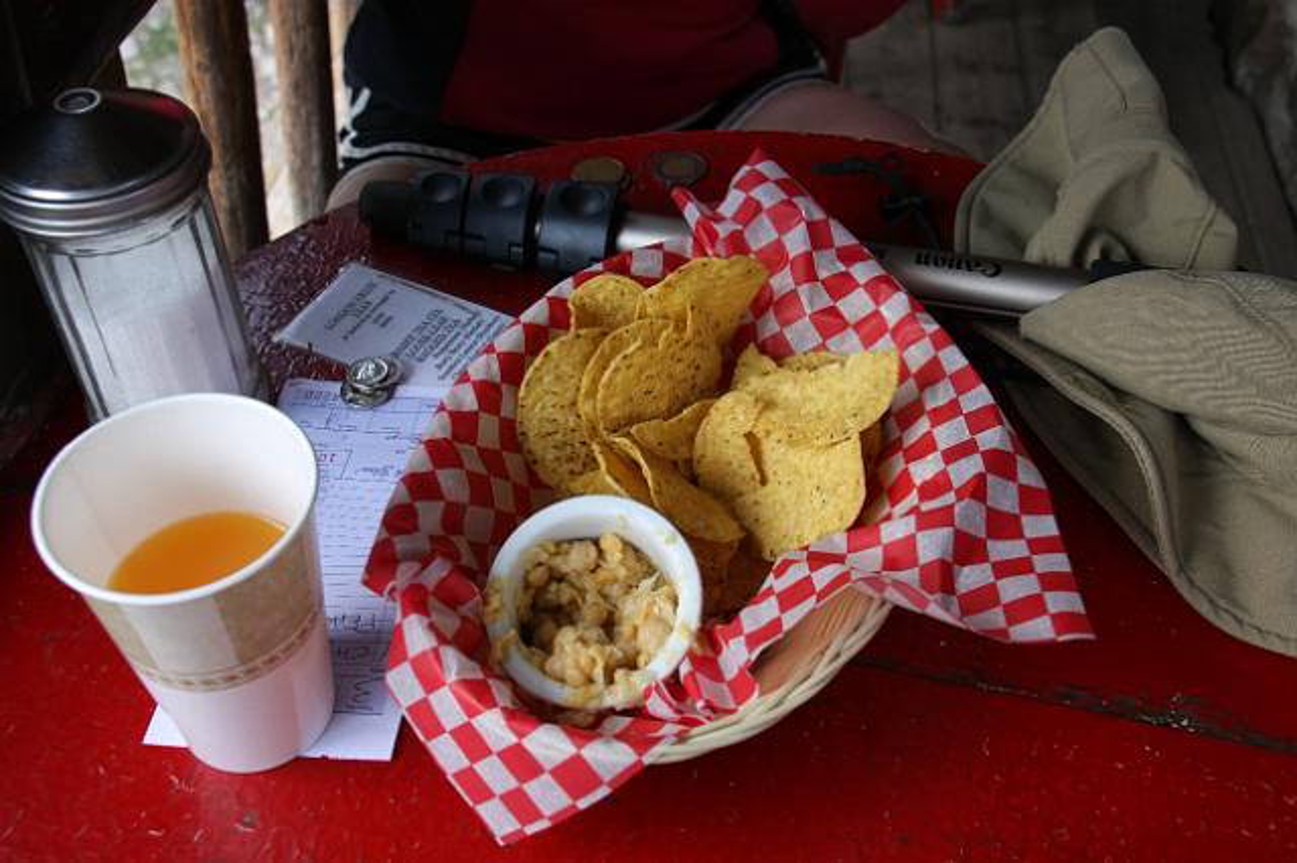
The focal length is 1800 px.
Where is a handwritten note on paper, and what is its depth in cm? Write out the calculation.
Position in the image: (347, 552)
Edge pixels: (335, 754), (363, 410)
Size in the image = sqrt((363 - 335)**2 + (754 - 410)**2) = 345 px
Actual size ~ 14.3 cm
Depth = focal length * actual size / size in the image = 1800 * 14.3 / 345 = 74.6 cm
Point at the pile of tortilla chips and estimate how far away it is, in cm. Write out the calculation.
Position in the image: (698, 424)
Edge pixels: (544, 351), (864, 493)
Size in the image = sqrt((864 - 544)**2 + (493 - 351)**2) = 350 px
Actual size ~ 13.7 cm
Depth = focal length * actual size / size in the image = 1800 * 13.7 / 350 = 70.5 cm
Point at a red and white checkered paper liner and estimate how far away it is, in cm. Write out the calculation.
Position in the image: (906, 554)
Edge pixels: (390, 669), (985, 389)
Size in the image = sqrt((985 - 390)**2 + (669 - 389)**2) = 658 px
Actual size ~ 24.6 cm
Depth = focal length * actual size / size in the image = 1800 * 24.6 / 658 = 67.3 cm
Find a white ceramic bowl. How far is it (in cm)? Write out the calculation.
Position in the image: (592, 527)
Edge pixels: (505, 669), (673, 525)
Size in the image = sqrt((673 - 505)**2 + (669 - 525)**2) = 221 px
Actual size ~ 8.1 cm
Depth = focal length * actual size / size in the image = 1800 * 8.1 / 221 = 66.0 cm
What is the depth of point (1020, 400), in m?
0.80
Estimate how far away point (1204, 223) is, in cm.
81.4
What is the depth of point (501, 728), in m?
0.60
